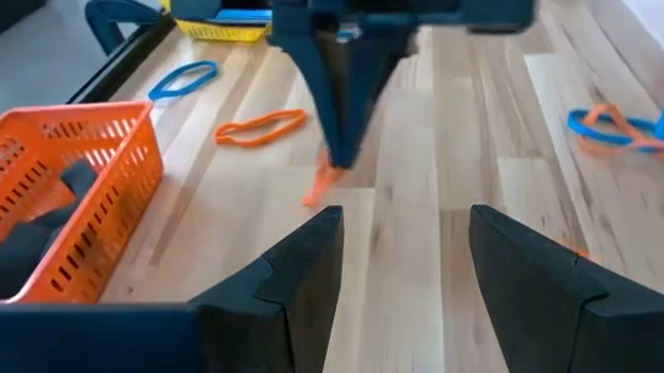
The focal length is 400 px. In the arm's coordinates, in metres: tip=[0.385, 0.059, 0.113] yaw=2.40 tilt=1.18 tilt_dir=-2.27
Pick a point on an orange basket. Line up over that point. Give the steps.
Orange basket: at (39, 138)
Spot straight below the gripper: below the picture
Offset right in the picture ≈ -0.274 m
Offset up in the picture ≈ 0.159 m
Picture right, in the arm's axes = (cos(yaw), sin(yaw)) = (cos(2.40), sin(2.40)) = (-0.737, 0.675)
Picture up, in the arm's axes = (-sin(yaw), cos(yaw)) = (-0.675, -0.737)
Move = offset right × picture right + offset up × picture up = -0.274 × (-0.737, 0.675) + 0.159 × (-0.675, -0.737) = (0.095, -0.302) m
New position = tip + move = (0.385, 0.059) + (0.095, -0.302) = (0.480, -0.243) m
Distance to move = √(0.095² + (-0.302)²) = 0.317 m
Lined up already (within 0.02 m)? 0.317 ≥ 0.02, so no
